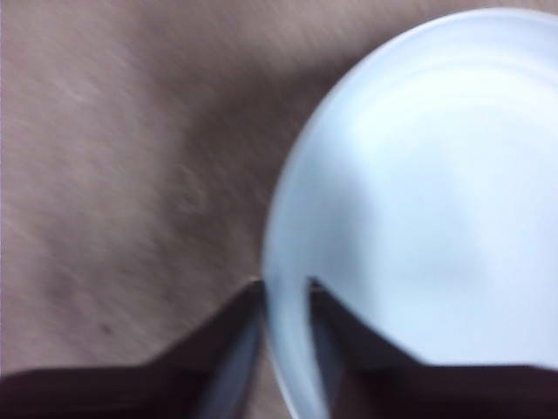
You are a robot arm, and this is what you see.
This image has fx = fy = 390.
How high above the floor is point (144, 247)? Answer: about 0mm
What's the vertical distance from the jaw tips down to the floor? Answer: about 51mm
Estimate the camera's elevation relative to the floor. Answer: about 187mm
